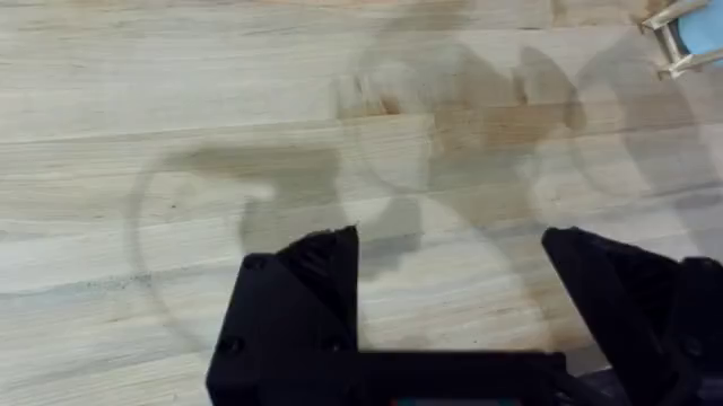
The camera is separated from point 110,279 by 16 inches.
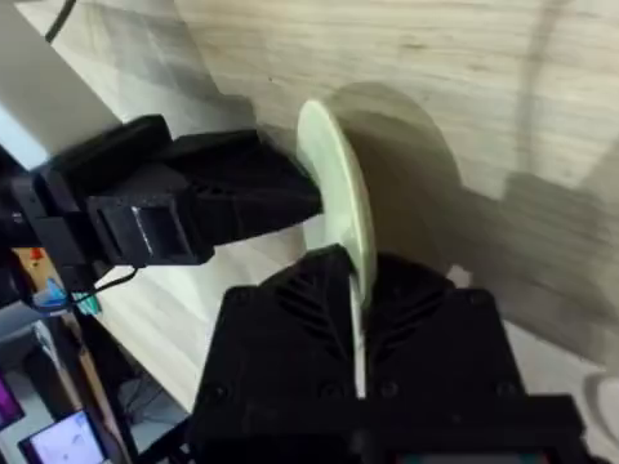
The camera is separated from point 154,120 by 11 inches.
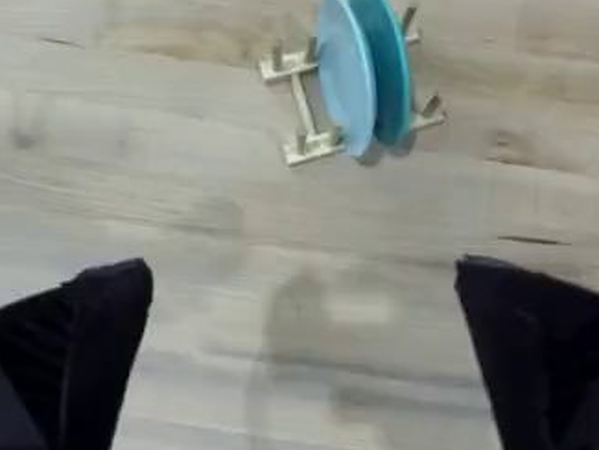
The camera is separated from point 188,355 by 20 inches.
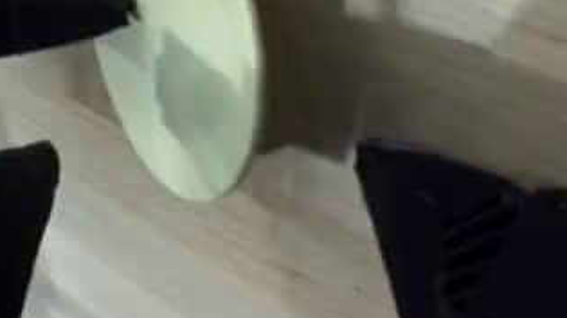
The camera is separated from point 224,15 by 7 inches.
